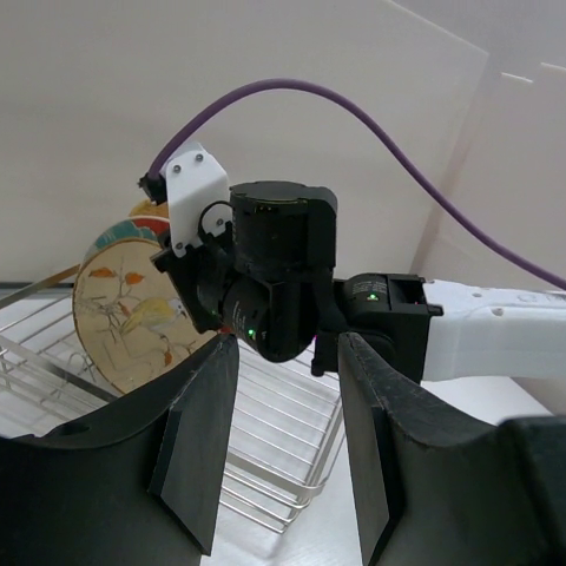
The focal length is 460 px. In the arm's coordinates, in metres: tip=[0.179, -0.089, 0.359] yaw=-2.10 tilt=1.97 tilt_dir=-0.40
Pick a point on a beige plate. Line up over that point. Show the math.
Beige plate: pixel (133, 327)
Going straight down, the gripper lands: below the image
Error right in the image ≈ -0.128 m
Error up in the image ≈ 0.332 m
Image right, in the arm's axes = (cos(yaw), sin(yaw)) = (cos(-2.10), sin(-2.10)) = (-0.505, -0.863)
Image up, in the arm's axes = (-sin(yaw), cos(yaw)) = (0.863, -0.505)
Move = error right * image right + error up * image up = -0.128 * (-0.505, -0.863) + 0.332 * (0.863, -0.505) = (0.351, -0.057) m
Target = tip + move = (0.179, -0.089) + (0.351, -0.057) = (0.530, -0.146) m
Distance to move = sqrt(0.351^2 + (-0.057)^2) = 0.356 m
Lined up before the move (within 0.02 m)? 0.356 >= 0.02, so no
